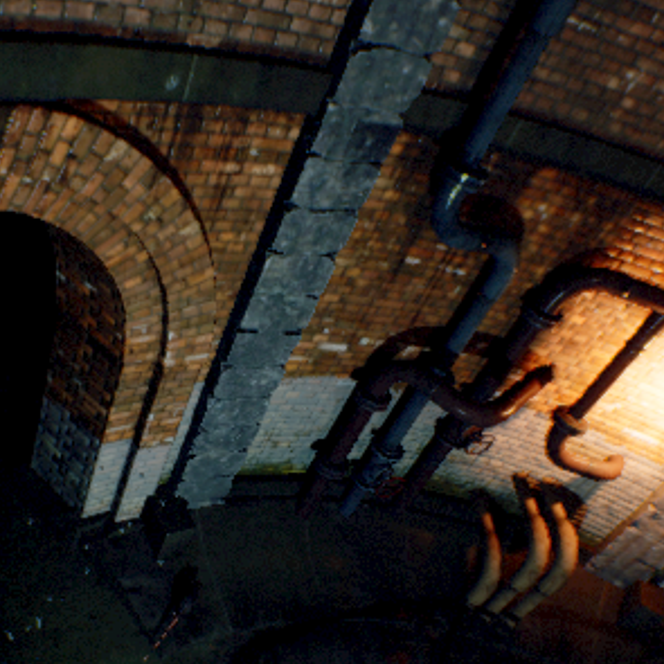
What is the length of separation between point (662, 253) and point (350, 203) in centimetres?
321

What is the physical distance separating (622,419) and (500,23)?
15.0ft

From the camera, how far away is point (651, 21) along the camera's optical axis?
583cm

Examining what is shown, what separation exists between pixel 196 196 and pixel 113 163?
873 mm

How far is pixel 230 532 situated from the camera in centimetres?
749

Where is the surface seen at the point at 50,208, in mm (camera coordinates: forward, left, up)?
(4279, 1699, 719)

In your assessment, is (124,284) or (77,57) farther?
(124,284)

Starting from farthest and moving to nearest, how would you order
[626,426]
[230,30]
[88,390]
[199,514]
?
[626,426]
[199,514]
[88,390]
[230,30]

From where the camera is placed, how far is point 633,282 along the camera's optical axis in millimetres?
6836

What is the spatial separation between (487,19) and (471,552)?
19.4 ft

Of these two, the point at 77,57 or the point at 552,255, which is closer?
the point at 77,57

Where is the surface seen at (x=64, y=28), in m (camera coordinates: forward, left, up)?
(3.68, 1.35, 1.48)

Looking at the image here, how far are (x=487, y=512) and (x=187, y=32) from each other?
6.26 meters

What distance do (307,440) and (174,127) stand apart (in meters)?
4.04

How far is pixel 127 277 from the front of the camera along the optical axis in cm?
510

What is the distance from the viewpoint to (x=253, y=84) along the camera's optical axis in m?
4.61

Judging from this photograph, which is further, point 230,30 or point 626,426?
point 626,426

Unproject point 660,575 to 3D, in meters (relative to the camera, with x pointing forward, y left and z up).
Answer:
(9.12, -4.01, -3.07)

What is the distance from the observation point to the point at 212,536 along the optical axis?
7.35m

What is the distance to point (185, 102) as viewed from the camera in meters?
4.38

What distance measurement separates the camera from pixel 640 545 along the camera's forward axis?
876 centimetres

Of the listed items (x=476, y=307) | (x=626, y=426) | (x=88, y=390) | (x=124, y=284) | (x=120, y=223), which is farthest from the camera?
(x=626, y=426)

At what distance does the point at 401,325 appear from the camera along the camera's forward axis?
7.05 m
